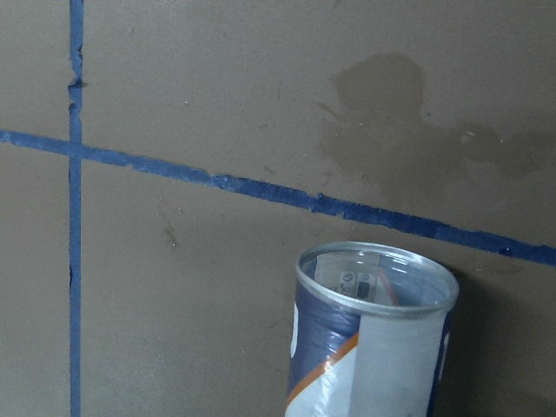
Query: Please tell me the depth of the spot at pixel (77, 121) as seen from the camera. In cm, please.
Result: 27.1 centimetres
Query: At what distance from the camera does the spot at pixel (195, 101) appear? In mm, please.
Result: 243 millimetres
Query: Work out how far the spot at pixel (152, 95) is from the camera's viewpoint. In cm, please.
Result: 25.0 centimetres
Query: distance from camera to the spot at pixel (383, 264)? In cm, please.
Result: 22.2 centimetres
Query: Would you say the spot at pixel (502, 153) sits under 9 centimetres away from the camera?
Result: nope
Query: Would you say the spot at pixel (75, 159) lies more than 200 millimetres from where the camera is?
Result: yep
